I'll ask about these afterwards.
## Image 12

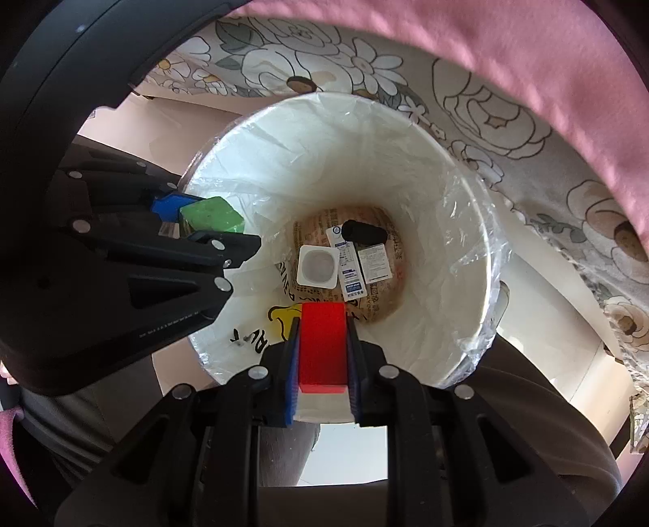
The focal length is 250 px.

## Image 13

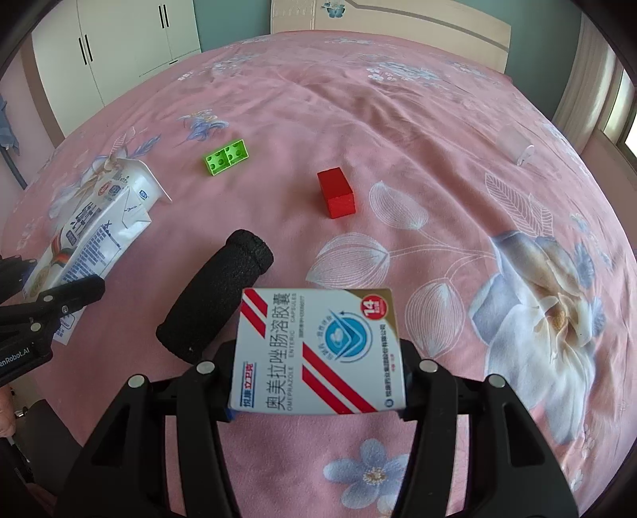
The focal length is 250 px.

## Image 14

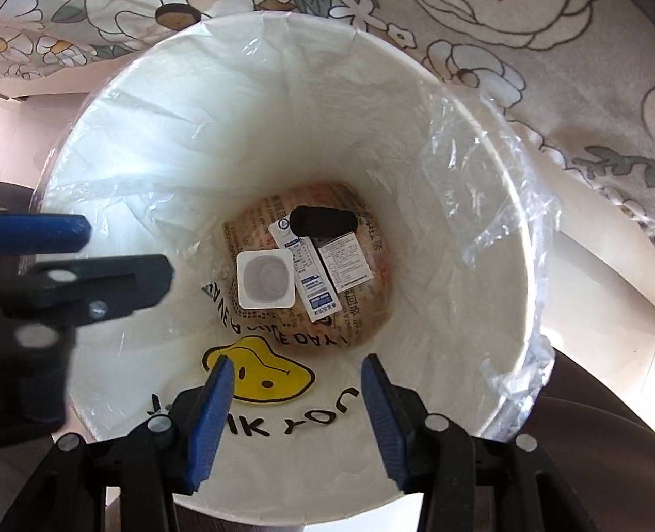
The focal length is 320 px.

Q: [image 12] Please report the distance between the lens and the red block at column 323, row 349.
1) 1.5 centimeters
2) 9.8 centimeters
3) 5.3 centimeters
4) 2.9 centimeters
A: 2
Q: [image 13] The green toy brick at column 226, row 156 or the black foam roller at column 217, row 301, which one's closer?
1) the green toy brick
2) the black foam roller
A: 2
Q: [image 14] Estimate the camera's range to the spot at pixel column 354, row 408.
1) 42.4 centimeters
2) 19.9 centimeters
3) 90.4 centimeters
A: 2
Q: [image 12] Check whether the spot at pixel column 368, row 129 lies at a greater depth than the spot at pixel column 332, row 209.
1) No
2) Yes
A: 1
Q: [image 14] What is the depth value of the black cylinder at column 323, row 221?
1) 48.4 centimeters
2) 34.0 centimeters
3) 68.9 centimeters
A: 2
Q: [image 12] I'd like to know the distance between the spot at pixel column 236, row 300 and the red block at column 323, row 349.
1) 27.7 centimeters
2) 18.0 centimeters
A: 2
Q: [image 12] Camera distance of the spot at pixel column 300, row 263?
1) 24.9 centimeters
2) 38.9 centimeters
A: 2
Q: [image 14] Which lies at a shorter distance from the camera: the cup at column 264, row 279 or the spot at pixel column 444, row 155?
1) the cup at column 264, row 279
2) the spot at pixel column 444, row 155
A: 2
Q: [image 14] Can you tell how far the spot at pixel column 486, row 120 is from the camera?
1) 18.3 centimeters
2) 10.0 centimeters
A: 2
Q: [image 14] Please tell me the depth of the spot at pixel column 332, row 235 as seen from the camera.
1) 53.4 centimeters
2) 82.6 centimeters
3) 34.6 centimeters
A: 3
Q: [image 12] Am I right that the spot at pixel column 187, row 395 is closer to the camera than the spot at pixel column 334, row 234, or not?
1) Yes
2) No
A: 1
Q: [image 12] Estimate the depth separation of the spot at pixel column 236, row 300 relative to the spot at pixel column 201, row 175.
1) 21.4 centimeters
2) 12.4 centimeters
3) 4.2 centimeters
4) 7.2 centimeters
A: 4
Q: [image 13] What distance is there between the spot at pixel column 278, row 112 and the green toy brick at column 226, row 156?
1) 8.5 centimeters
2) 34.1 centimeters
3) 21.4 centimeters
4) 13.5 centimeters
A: 4
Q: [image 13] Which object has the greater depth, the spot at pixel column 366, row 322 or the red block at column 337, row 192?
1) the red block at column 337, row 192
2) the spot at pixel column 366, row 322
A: 1
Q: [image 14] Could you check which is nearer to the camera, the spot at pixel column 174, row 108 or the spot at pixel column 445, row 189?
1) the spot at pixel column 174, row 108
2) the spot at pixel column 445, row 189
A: 2
